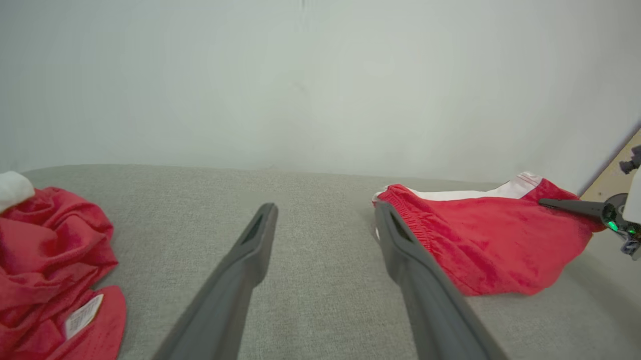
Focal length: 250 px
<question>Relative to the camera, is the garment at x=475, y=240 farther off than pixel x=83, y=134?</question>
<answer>No.</answer>
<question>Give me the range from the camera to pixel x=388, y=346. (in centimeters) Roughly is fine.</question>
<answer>18 centimeters.</answer>
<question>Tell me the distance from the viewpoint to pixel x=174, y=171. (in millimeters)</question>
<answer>346 millimeters.</answer>
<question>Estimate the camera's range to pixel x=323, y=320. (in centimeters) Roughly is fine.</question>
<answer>19 centimeters.</answer>
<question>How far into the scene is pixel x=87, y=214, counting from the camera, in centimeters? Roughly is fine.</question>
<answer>19 centimeters.</answer>
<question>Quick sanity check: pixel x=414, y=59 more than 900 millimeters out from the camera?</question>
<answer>No.</answer>
